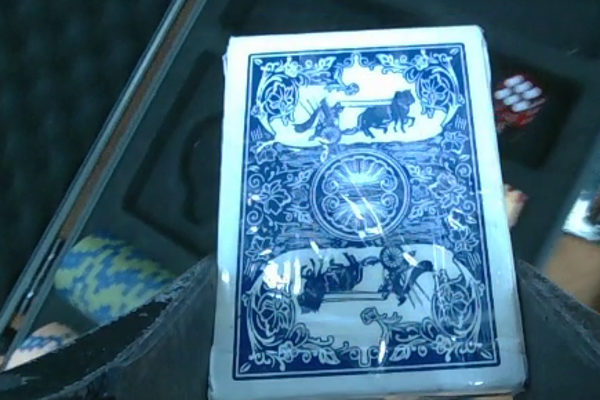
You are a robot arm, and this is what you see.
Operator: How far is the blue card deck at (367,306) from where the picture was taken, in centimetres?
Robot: ~12.4 centimetres
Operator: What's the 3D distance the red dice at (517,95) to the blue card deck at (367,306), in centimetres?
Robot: ~16.3 centimetres
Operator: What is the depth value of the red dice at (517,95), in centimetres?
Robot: ~25.8 centimetres
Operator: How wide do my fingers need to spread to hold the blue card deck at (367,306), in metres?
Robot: ~0.063 metres
